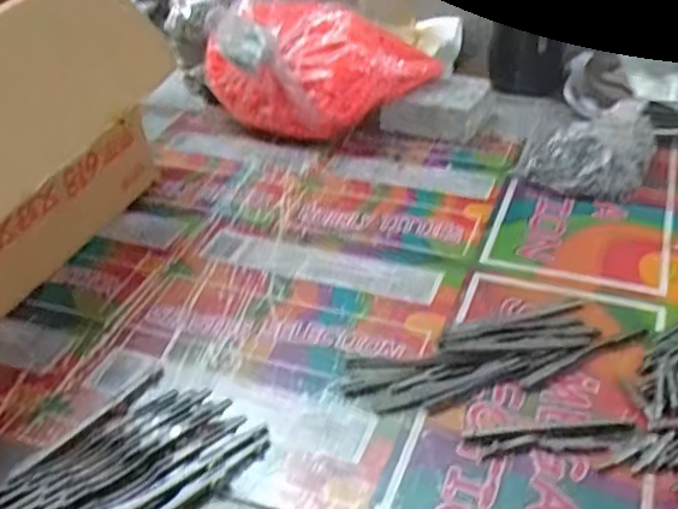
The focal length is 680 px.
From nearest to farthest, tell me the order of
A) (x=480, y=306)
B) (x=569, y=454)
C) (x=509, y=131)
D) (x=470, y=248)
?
(x=569, y=454) < (x=480, y=306) < (x=470, y=248) < (x=509, y=131)

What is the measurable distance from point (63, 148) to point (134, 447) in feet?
0.671

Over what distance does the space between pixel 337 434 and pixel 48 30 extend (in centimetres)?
26.8

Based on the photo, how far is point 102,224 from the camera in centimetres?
46.8

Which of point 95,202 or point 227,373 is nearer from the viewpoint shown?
point 227,373

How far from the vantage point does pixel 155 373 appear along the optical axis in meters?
0.361

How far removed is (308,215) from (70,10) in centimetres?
18.2

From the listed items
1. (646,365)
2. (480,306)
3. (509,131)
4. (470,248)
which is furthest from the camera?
(509,131)

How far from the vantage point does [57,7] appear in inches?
15.09

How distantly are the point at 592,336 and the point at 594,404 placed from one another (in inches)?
1.75

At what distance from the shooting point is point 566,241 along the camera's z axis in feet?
1.389

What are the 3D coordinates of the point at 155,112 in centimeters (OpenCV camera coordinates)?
(-15.8, -12.3, 61.0)

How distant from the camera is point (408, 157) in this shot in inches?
20.45

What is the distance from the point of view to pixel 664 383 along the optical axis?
317 millimetres

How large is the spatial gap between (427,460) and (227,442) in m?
0.092

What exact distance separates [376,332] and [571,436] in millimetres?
117

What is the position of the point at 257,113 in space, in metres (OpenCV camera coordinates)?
(-0.063, -0.110, 0.545)

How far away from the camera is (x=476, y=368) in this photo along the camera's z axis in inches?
13.37

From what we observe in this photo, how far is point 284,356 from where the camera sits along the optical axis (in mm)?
364

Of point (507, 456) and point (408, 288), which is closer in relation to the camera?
point (507, 456)

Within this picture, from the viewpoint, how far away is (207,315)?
0.394 m

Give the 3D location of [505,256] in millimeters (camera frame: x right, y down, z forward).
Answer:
(102, 1, 414)

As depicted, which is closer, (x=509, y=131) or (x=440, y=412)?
(x=440, y=412)
